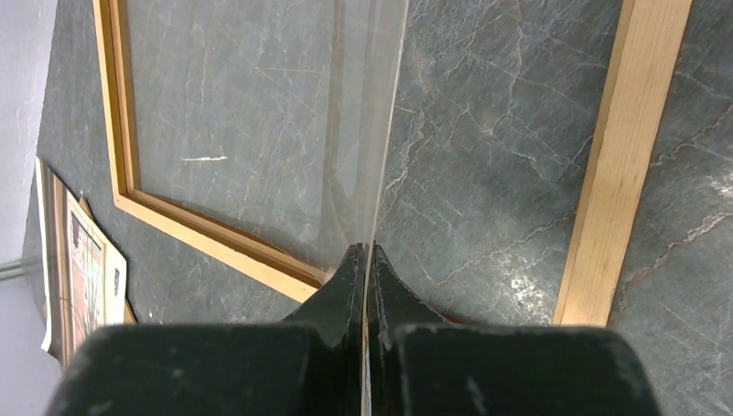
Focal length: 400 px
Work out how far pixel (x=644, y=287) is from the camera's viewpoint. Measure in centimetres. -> 15 cm.
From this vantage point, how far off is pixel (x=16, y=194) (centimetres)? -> Estimated at 71 cm.
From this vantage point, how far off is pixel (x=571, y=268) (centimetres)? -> Around 16 cm.
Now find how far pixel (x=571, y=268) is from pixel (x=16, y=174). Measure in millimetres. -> About 850 mm.
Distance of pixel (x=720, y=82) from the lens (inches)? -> 5 in.
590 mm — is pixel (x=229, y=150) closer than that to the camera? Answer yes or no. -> yes
